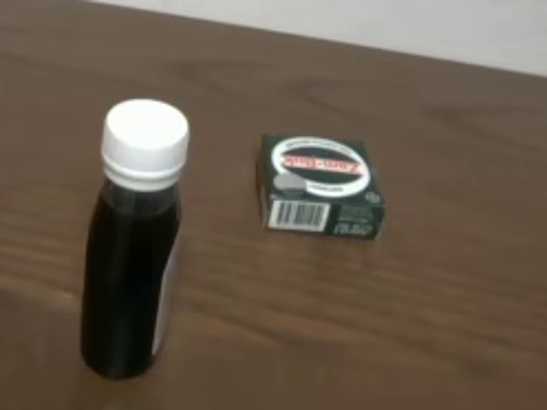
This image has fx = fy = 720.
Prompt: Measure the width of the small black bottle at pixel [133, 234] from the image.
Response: 3.2 cm

